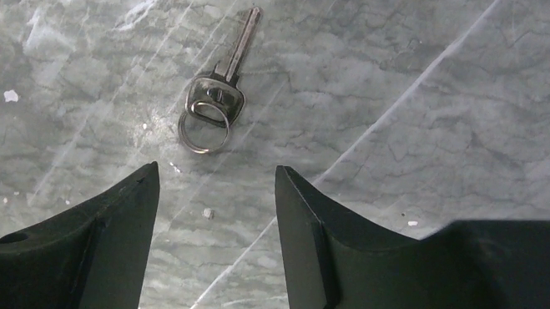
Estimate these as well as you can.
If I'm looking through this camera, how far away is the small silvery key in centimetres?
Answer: about 16.0 cm
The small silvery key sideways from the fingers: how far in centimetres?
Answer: left 0.1 cm
